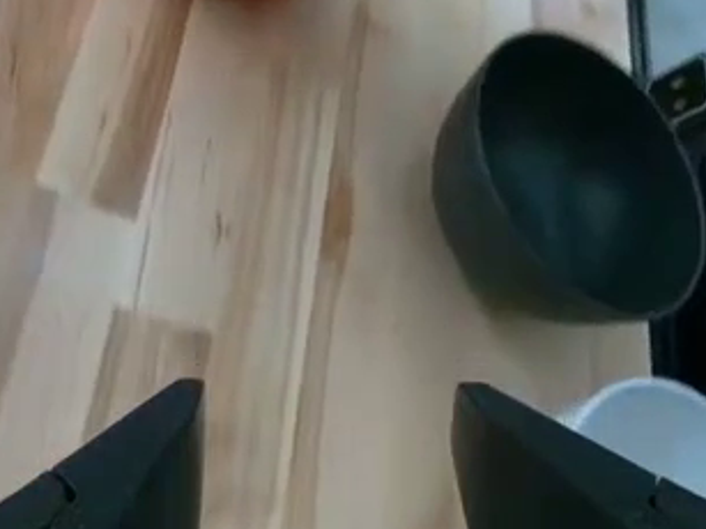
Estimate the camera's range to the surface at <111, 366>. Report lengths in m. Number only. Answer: 0.285
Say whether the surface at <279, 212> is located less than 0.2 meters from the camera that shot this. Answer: No.
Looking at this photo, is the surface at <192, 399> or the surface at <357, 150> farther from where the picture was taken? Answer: surface at <357, 150>
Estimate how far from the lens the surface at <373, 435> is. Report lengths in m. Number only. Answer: 0.341
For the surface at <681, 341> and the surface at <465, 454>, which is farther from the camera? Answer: surface at <681, 341>
